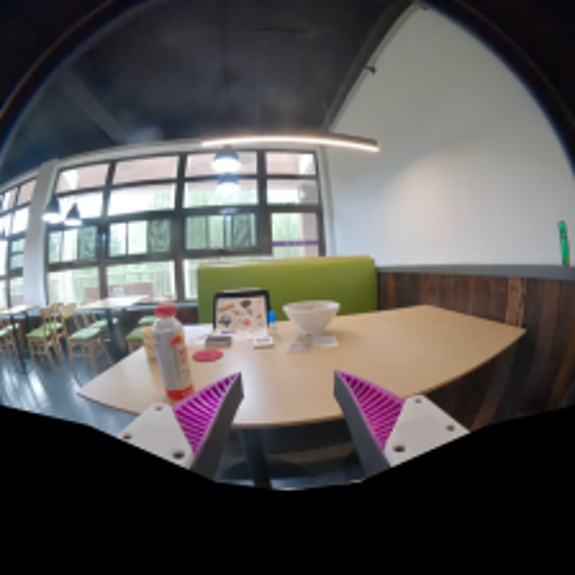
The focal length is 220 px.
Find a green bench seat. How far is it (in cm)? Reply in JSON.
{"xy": [288, 278], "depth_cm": 152.3}
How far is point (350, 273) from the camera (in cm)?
156.3
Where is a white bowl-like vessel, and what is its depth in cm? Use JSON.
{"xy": [311, 322], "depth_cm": 71.7}
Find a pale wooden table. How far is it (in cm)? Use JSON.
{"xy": [334, 360], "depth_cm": 52.2}
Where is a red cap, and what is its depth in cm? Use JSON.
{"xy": [165, 311], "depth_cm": 35.0}
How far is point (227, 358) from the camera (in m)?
0.570
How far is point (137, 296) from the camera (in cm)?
281.2
